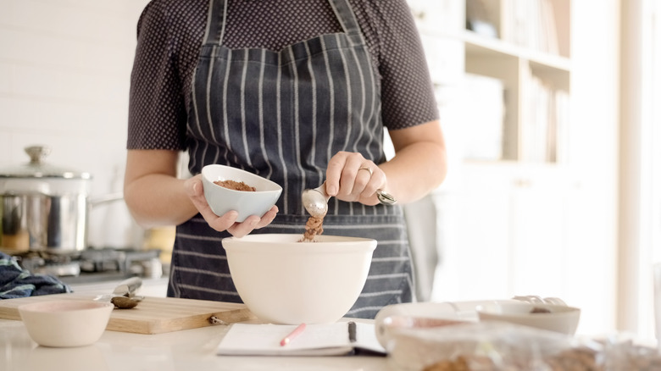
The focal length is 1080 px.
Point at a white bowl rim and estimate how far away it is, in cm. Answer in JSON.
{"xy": [525, 314], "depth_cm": 140.0}
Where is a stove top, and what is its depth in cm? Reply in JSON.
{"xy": [93, 264], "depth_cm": 325.0}
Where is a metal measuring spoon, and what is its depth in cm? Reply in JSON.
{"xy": [322, 198], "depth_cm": 183.7}
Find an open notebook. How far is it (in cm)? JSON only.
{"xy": [301, 342], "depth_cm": 154.4}
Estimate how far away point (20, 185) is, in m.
3.04
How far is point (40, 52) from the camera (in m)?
3.41
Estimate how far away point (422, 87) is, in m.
2.33
